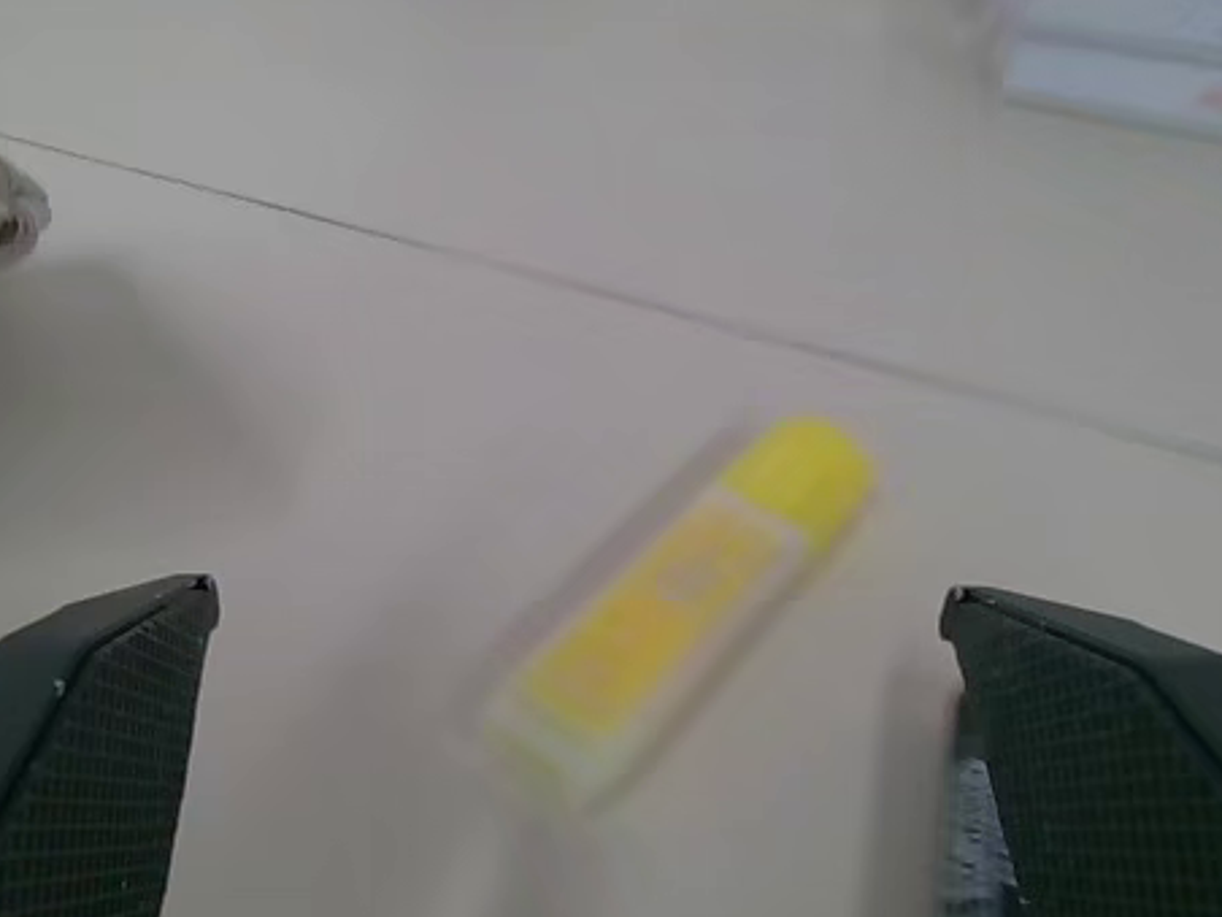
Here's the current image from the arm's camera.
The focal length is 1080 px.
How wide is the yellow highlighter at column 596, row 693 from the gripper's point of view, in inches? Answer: 1.0 inches
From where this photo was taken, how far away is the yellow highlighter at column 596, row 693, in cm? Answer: 17.9 centimetres
